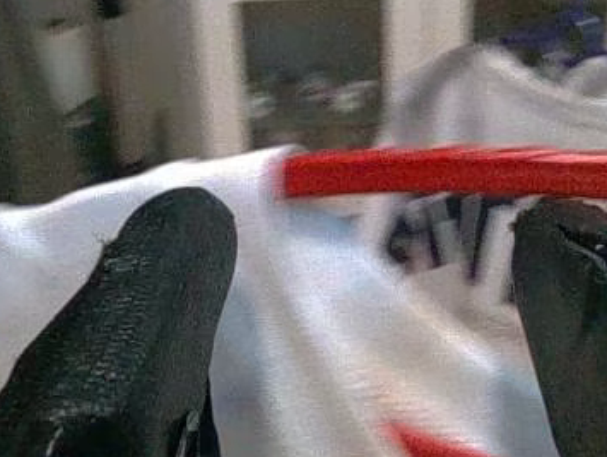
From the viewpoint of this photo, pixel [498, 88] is 0.557m away.
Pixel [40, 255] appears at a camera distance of 0.135m.
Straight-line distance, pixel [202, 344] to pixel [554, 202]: 0.052m.
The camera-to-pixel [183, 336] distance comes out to 0.074m.
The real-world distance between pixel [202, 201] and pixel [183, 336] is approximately 0.024m.
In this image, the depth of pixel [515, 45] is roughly 0.548m.
